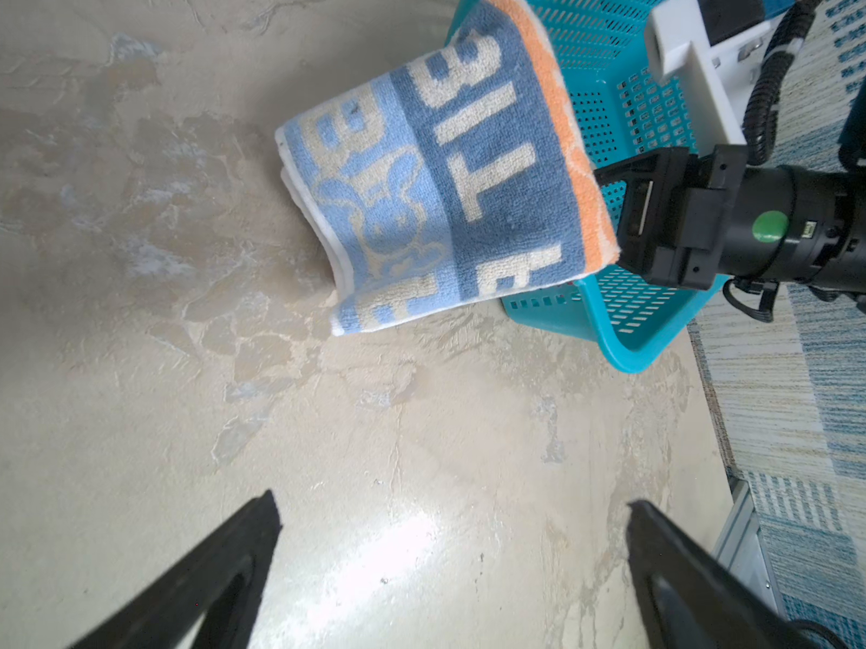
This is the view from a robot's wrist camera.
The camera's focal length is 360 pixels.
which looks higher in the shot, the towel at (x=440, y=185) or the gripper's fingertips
the towel at (x=440, y=185)

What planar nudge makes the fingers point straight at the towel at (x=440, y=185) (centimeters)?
left 0.3 cm, then up 5.8 cm

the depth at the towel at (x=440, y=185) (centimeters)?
about 19.5 cm

